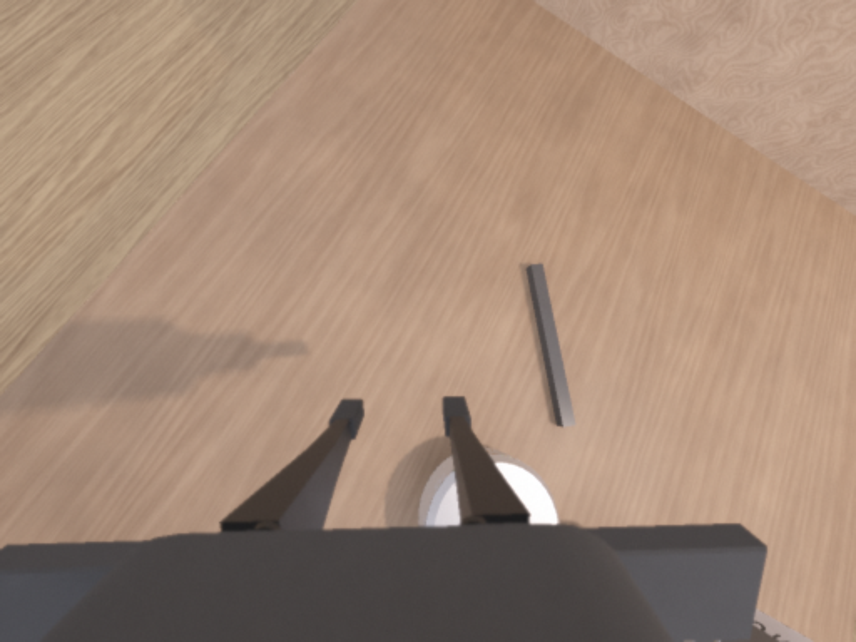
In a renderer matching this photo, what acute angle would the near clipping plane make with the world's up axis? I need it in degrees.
About 75 degrees.

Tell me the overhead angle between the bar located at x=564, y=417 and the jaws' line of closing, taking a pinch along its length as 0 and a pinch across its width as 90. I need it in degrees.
About 84 degrees.

